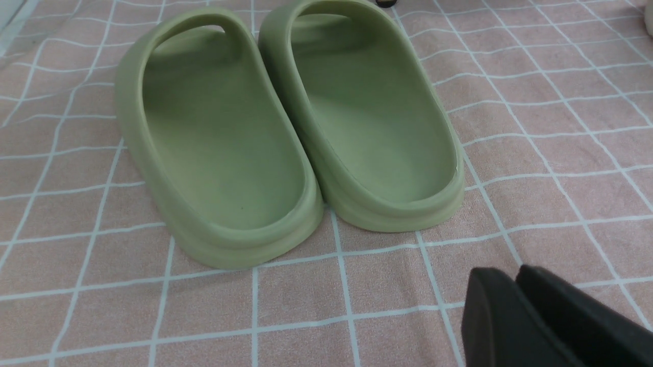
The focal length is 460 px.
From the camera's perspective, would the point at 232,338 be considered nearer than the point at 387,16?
Yes

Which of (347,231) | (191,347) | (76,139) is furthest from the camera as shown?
(76,139)

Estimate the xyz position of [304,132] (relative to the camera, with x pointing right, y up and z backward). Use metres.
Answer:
(-0.015, 0.035, -0.286)

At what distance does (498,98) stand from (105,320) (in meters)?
0.305

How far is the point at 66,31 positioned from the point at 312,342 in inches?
16.31

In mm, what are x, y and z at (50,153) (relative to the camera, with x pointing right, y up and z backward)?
(-199, 25, -330)

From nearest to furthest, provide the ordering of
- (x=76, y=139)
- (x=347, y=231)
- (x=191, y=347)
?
(x=191, y=347), (x=347, y=231), (x=76, y=139)

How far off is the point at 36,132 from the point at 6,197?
0.223 ft

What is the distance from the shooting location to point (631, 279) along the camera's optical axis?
24.0 centimetres

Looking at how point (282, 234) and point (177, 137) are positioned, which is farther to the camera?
point (177, 137)

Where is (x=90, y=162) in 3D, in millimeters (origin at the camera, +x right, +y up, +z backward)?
(-166, 19, -322)

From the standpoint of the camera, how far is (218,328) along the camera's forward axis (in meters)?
0.230

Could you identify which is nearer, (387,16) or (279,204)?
(279,204)

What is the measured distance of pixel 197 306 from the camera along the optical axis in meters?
0.239

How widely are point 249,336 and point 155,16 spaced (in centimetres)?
38.6

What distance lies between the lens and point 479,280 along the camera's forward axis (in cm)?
10.8

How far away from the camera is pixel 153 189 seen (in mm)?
268

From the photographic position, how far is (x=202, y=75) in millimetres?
342

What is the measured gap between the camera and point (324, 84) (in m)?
0.346

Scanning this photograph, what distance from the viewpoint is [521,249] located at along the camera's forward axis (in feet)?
0.839

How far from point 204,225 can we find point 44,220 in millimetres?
123

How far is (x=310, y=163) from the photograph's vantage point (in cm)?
27.0
